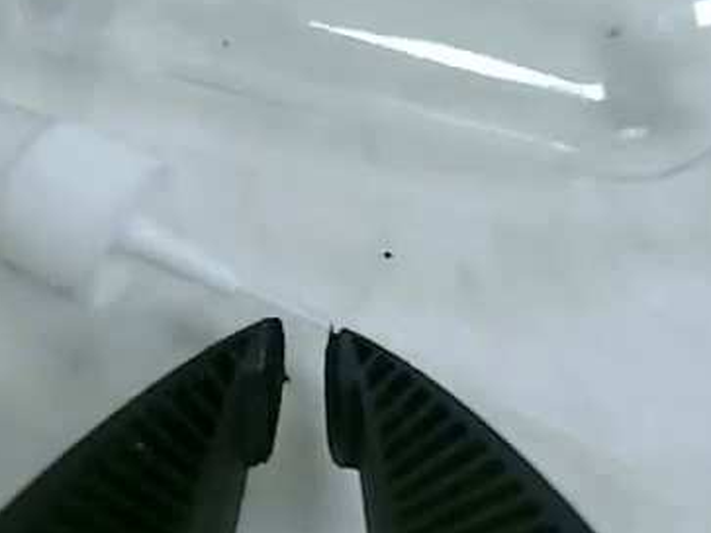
I'd like to know which is nearer the camera: the spot at 427,392 or the spot at 668,196.
Options: the spot at 668,196 | the spot at 427,392
Answer:
the spot at 427,392
Answer this for the image: the spot at 461,408 closer to the camera than the spot at 228,269?
Options: No | Yes
Answer:
Yes
How far would I have to move to get from the spot at 206,400 to the spot at 680,200 in a straight line?
Options: 4.2 cm | 8.5 cm
Answer:
8.5 cm
What is the depth value of the spot at 206,400?
Options: 36.9 cm | 11.8 cm | 6.7 cm | 20.9 cm
Answer:
11.8 cm
